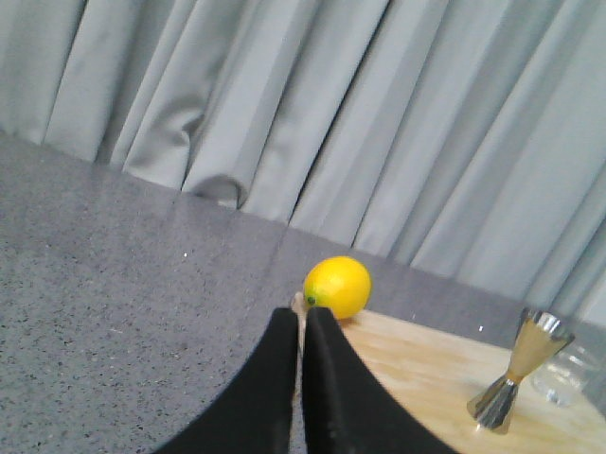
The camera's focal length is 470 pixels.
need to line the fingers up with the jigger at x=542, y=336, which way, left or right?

Right.

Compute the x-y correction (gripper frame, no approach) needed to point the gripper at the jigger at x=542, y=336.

Right 0.209 m and down 0.174 m.

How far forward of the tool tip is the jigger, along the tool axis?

Approximately 0.241 m.

